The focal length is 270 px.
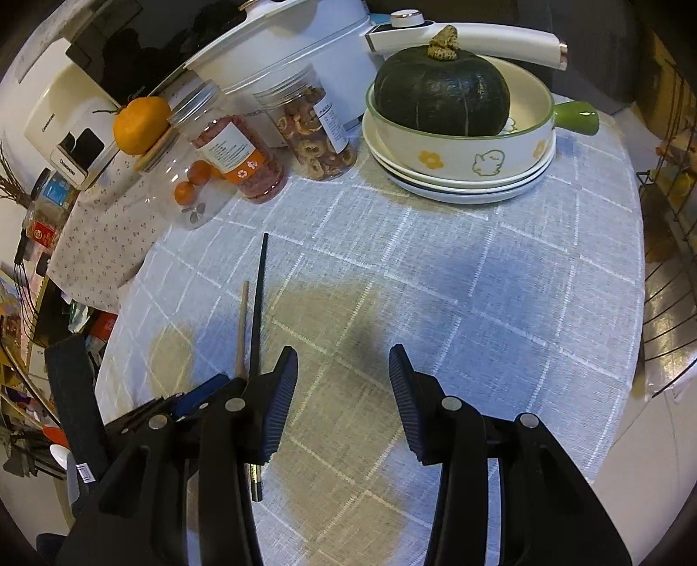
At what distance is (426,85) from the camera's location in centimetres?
12.4

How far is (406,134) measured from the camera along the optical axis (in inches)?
5.78

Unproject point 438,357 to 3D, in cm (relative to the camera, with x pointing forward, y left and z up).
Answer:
(16.2, -6.1, -4.4)

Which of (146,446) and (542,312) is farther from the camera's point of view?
(542,312)

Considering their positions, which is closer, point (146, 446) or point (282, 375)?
point (146, 446)

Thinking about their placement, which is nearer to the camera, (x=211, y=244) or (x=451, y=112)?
(x=451, y=112)

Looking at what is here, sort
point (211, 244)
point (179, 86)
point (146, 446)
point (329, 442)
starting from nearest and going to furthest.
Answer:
point (146, 446)
point (329, 442)
point (211, 244)
point (179, 86)

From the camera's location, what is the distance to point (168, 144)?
0.235 metres

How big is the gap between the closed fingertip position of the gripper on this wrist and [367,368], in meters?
0.054

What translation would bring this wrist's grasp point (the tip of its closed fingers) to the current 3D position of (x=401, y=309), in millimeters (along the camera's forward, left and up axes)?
(54, -39, 22)

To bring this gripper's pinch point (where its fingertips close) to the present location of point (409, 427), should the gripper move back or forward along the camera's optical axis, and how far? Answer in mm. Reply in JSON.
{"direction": "back", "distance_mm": 48}

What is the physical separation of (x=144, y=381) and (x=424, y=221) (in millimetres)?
373

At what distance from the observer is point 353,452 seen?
0.521 ft

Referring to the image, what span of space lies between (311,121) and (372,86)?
0.061 m

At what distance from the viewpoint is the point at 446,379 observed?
155 millimetres

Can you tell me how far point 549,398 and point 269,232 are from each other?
27.8 centimetres

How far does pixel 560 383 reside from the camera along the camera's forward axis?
0.122m

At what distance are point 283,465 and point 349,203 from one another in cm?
22.9

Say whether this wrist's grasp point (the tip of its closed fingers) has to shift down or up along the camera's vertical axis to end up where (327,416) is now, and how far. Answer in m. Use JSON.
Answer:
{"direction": "down", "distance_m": 0.054}

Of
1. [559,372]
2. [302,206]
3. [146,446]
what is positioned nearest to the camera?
[146,446]

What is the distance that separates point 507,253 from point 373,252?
0.338ft

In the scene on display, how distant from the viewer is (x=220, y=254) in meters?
0.279

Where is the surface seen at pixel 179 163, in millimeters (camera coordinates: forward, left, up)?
(264, 206, 157)

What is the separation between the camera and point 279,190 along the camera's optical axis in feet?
0.918

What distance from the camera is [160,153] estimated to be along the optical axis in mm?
236

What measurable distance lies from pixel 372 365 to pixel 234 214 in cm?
24.2

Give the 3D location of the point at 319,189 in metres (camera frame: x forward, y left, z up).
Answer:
(0.257, 0.024, 0.100)
